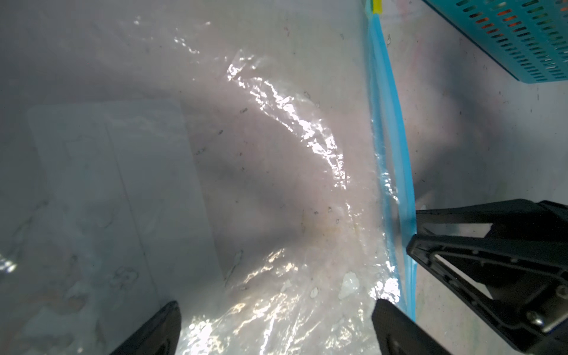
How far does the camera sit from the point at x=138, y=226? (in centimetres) about 8.9 cm
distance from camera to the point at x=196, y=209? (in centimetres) about 9.9 cm
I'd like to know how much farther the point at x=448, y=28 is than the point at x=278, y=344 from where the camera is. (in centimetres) about 5.6 cm
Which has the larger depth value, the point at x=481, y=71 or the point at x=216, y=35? the point at x=481, y=71
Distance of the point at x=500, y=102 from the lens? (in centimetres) about 23.5 cm
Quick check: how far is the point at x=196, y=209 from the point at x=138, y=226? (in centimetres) about 2.5 cm
